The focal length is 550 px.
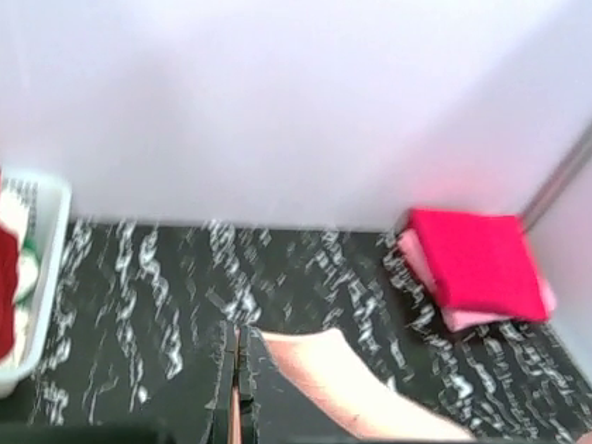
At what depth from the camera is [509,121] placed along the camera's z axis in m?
0.992

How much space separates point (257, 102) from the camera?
827mm

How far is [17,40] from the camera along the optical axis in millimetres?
662

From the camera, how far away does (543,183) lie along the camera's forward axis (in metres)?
1.136

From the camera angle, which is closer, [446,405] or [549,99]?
[446,405]

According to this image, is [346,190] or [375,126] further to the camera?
[346,190]

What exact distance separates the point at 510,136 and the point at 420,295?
32.3 cm

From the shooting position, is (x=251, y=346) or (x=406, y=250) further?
(x=406, y=250)

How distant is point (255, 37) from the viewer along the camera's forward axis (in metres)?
0.755

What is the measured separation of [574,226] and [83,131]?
884 millimetres

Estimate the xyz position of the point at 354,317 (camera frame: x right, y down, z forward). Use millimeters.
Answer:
(95, 159, 909)

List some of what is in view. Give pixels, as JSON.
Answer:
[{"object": "cloth", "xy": [336, 384]}]

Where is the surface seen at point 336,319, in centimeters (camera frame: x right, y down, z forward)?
(6.4, 15.9, 89.4)

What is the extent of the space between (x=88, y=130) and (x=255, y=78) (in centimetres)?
25.2

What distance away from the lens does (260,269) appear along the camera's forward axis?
92.8cm

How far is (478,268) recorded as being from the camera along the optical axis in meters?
0.993

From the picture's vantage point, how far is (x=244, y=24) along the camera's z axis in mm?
737

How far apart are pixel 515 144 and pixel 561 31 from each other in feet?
0.690
